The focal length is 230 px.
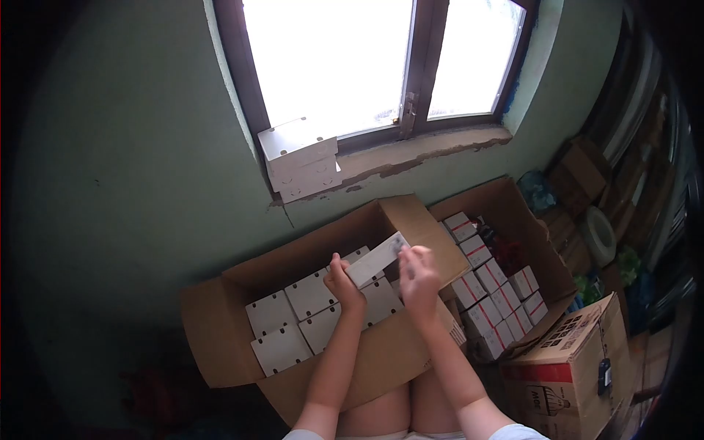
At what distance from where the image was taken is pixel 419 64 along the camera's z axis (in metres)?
0.404

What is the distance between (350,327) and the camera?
1.294 ft

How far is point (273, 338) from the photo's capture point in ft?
1.596

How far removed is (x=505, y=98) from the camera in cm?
57.2

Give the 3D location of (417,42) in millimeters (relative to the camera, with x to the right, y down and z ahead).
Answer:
(125, -383, 354)

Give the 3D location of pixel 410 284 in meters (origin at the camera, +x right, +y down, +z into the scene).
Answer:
(0.091, 0.107, 0.381)

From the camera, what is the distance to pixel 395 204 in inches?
23.96

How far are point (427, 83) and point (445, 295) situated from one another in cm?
62.4

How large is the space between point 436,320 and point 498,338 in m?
0.543

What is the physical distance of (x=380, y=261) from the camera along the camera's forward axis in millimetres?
422

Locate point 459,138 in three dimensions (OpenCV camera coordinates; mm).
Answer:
(302, -254, 594)

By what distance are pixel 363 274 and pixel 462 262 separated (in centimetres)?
31.2

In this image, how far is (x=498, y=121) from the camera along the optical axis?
2.100 feet

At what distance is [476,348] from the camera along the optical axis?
676 mm

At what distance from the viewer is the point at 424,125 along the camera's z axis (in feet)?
1.890

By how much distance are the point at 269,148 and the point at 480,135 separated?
62.0 cm

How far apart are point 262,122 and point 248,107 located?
0.046 metres

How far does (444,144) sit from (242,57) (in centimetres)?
53.7
